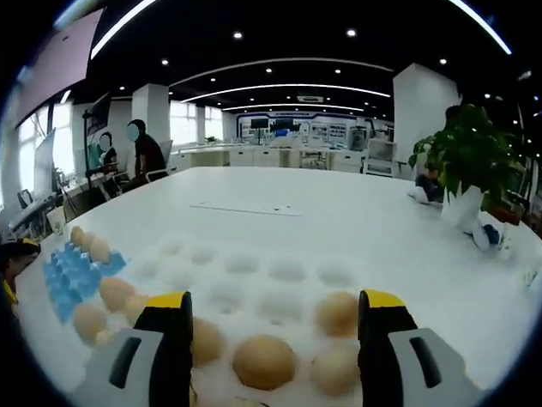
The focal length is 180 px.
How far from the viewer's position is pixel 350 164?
2349 mm

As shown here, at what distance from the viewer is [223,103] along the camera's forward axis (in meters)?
5.685

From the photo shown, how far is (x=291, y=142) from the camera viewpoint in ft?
9.110

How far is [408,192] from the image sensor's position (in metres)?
0.564

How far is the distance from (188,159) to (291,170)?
265.7 cm

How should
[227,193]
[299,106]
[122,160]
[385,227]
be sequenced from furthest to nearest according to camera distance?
[299,106]
[122,160]
[227,193]
[385,227]

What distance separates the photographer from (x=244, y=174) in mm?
801

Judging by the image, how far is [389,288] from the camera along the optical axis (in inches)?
7.05

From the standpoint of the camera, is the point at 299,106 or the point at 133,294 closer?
the point at 133,294

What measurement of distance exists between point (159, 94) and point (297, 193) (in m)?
4.709

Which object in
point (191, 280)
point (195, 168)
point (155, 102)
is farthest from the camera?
point (155, 102)

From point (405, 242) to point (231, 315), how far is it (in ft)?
1.059

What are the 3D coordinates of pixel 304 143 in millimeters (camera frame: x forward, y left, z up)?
(3145, -613, 1091)

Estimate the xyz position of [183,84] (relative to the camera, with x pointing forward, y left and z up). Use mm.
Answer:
(3823, 2431, 3330)

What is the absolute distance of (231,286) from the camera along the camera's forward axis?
0.529 ft

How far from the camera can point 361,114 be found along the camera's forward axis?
5.238 metres

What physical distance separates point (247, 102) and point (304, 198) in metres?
6.297

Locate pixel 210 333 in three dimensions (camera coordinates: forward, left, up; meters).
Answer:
(0.102, 0.045, -0.094)

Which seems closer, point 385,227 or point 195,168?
point 385,227

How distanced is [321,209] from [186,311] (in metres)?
0.383

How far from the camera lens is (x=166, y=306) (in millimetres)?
75

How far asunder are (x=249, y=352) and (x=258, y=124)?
5.866 meters

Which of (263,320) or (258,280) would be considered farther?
(258,280)
